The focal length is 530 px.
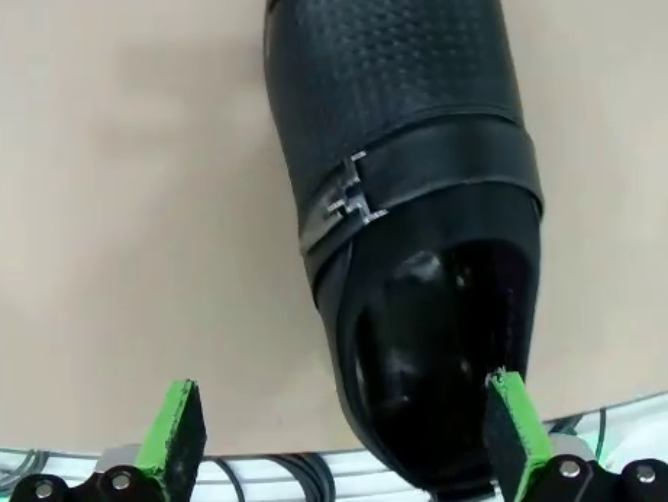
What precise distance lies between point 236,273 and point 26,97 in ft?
0.421

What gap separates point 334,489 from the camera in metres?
0.456

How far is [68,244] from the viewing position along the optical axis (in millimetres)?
224

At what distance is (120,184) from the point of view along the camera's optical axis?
0.720 ft

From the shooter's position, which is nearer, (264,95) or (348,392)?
(348,392)

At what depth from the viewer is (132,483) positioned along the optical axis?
90 millimetres

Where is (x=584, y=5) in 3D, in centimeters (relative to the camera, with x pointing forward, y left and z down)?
(21.9, -12.5, -12.1)

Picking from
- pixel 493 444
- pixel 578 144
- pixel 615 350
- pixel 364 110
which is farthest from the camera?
pixel 615 350

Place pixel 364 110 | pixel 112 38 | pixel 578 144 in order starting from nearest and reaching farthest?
pixel 364 110
pixel 112 38
pixel 578 144

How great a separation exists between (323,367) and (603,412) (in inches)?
14.77

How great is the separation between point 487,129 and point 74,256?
0.188 meters

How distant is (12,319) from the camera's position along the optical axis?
0.231m

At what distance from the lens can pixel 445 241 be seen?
14.6 centimetres

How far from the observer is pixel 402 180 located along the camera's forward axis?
151 millimetres

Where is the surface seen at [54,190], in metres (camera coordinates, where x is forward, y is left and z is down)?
(0.215, 0.128, -0.027)

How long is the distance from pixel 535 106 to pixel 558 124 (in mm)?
16

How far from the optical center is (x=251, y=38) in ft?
0.682

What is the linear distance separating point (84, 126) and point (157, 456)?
16.2 cm

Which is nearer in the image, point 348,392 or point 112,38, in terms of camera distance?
point 348,392

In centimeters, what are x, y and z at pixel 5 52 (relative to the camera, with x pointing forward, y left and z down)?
(19.2, 14.9, -8.9)

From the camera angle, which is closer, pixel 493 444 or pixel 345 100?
pixel 493 444

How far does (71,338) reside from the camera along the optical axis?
23.8 cm
